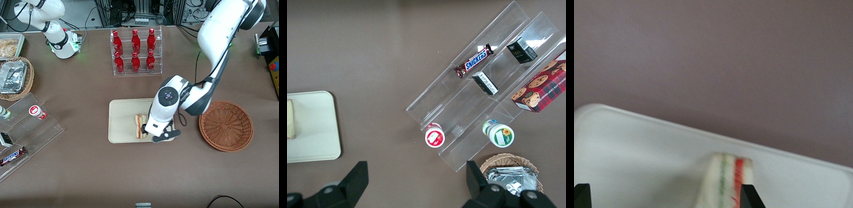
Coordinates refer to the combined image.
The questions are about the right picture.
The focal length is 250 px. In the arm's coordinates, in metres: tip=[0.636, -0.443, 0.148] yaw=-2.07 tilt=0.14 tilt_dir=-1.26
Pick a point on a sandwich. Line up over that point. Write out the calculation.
Sandwich: at (719, 207)
Going straight down, the gripper lands at: (664, 142)
Offset right in the image ≈ 0.060 m
Offset up in the image ≈ -0.068 m
Image right, in the arm's axes = (cos(yaw), sin(yaw)) = (cos(-2.07), sin(-2.07)) = (-0.479, -0.878)
Image up, in the arm's axes = (-sin(yaw), cos(yaw)) = (0.878, -0.479)
Move = offset right × image right + offset up × image up = 0.060 × (-0.479, -0.878) + (-0.068) × (0.878, -0.479) = (-0.088, -0.020) m
Goal = tip + move = (0.636, -0.443) + (-0.088, -0.020) = (0.548, -0.463) m
Distance to move = √((-0.088)² + (-0.020)²) = 0.090 m
Already lined up (within 0.02 m)? 0.090 ≥ 0.02, so no
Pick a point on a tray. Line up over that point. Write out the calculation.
Tray: at (626, 156)
Going straight down, the gripper lands at: (664, 142)
Offset right in the image ≈ -0.046 m
Offset up in the image ≈ -0.015 m
Image right, in the arm's axes = (cos(yaw), sin(yaw)) = (cos(-2.07), sin(-2.07)) = (-0.479, -0.878)
Image up, in the arm's axes = (-sin(yaw), cos(yaw)) = (0.878, -0.479)
Move = offset right × image right + offset up × image up = -0.046 × (-0.479, -0.878) + (-0.015) × (0.878, -0.479) = (0.009, 0.048) m
Goal = tip + move = (0.636, -0.443) + (0.009, 0.048) = (0.645, -0.395) m
Distance to move = √(0.009² + 0.048²) = 0.049 m
Already lined up (within 0.02 m)? 0.049 ≥ 0.02, so no
